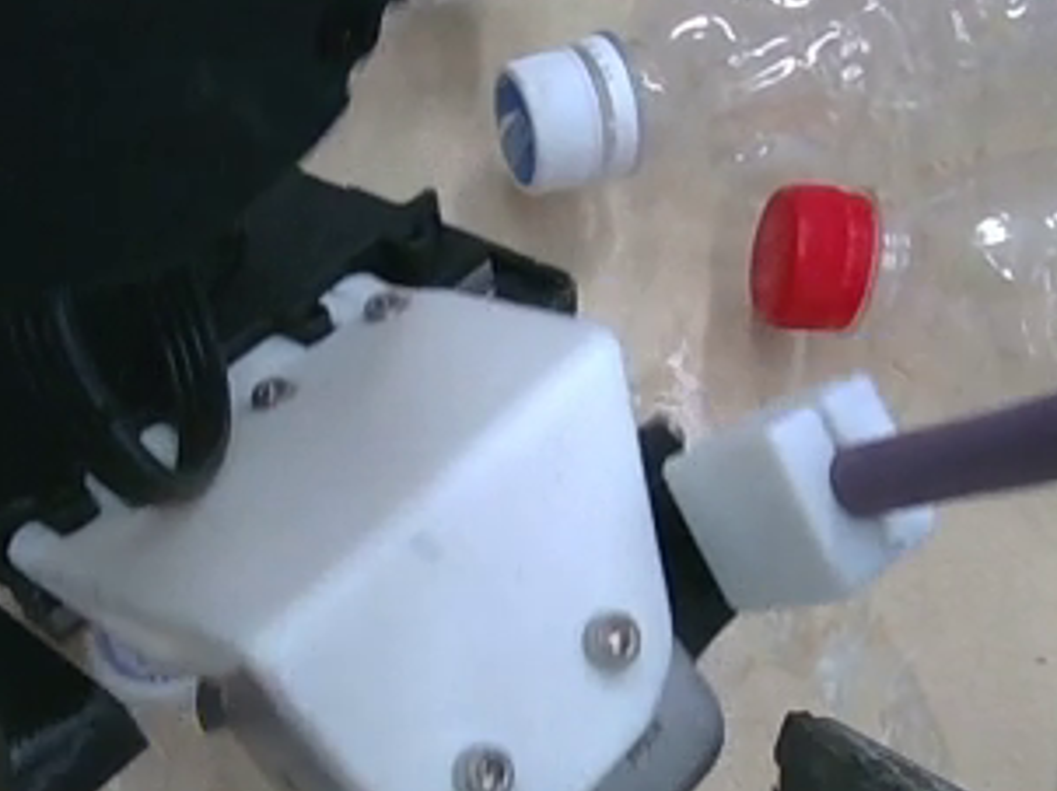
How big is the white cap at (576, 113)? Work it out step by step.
Real span ≈ 3.2 cm
Edges: (500, 133), (639, 98)
Span in the image = sqrt((639 - 500)^2 + (133 - 98)^2) = 143 px
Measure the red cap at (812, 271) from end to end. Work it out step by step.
Real span ≈ 3.0 cm
Edges: (807, 330), (820, 187)
Span in the image = sqrt((820 - 807)^2 + (330 - 187)^2) = 144 px
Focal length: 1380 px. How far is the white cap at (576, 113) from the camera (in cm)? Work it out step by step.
Depth = focal length * real span / span in the image = 1380 * 3.2 / 143 = 30.9 cm
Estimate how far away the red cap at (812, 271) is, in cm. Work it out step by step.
Depth = focal length * real span / span in the image = 1380 * 3.0 / 144 = 28.8 cm
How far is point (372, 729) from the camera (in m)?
0.13
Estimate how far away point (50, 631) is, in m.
0.17
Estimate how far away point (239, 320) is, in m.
0.17
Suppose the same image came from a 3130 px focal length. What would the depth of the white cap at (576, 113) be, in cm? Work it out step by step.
Depth = focal length * real span / span in the image = 3130 * 3.2 / 143 = 70.0 cm
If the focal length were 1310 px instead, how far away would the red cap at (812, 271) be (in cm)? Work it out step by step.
Depth = focal length * real span / span in the image = 1310 * 3.0 / 144 = 27.3 cm
